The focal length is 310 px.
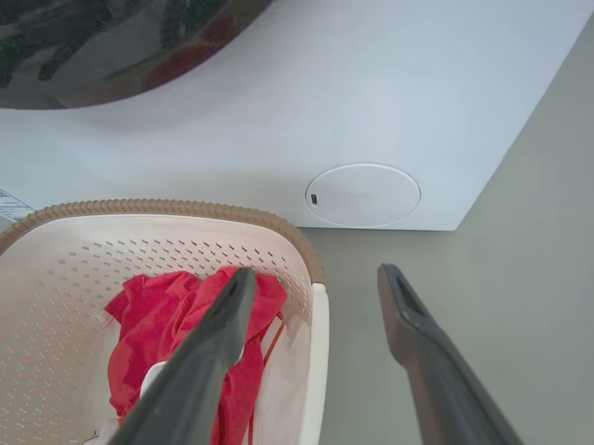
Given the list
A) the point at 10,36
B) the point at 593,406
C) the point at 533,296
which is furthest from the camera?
the point at 533,296

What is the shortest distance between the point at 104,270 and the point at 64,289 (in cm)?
4.1

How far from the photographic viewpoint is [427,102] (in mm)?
216

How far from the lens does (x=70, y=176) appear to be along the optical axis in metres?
0.350

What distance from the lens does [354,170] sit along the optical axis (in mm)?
288

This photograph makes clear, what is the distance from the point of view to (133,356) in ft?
1.031

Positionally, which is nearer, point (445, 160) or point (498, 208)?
point (445, 160)

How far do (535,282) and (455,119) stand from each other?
0.224 meters

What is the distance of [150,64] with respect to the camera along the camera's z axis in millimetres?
181

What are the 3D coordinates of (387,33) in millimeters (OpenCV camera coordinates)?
(52, -108, 179)

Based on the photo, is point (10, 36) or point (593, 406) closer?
point (10, 36)

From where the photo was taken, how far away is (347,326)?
32.8 cm

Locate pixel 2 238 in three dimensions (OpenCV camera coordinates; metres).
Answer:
(-0.262, 0.015, 0.275)

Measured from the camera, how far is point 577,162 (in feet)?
1.265

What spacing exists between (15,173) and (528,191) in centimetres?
62.0

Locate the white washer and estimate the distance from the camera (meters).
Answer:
(410, 93), 0.212 meters

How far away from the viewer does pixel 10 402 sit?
266 mm

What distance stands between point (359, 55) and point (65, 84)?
0.180 metres
